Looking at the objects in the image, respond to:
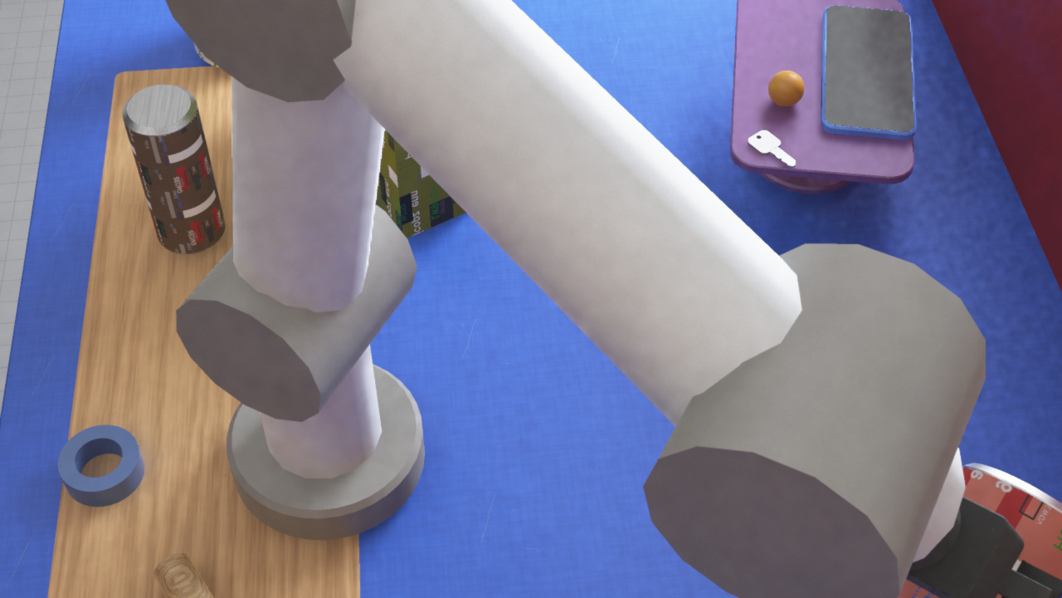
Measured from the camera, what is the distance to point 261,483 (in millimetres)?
955

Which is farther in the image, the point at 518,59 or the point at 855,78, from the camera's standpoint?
the point at 855,78

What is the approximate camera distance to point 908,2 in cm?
132.7

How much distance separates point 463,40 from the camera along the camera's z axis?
1.921 feet

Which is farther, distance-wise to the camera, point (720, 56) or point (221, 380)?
point (720, 56)

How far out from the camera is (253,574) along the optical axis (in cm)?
95.2

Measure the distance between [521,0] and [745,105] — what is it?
0.304 meters

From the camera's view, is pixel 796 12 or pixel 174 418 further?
pixel 796 12

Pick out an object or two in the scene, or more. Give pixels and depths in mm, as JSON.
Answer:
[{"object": "phone", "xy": [868, 73], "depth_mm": 1124}]

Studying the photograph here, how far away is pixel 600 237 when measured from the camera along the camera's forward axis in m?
0.560

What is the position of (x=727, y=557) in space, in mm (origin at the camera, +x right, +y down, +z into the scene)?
(75, 99, 560)

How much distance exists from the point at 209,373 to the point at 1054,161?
2.119ft

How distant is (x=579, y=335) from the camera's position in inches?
42.50

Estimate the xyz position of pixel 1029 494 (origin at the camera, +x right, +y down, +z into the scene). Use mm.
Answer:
(249, 98, 731)

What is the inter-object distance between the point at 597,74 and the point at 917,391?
30.43 inches

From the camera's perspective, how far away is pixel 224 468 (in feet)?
3.296

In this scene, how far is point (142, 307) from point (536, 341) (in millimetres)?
298

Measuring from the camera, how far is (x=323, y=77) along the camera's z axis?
0.627 metres
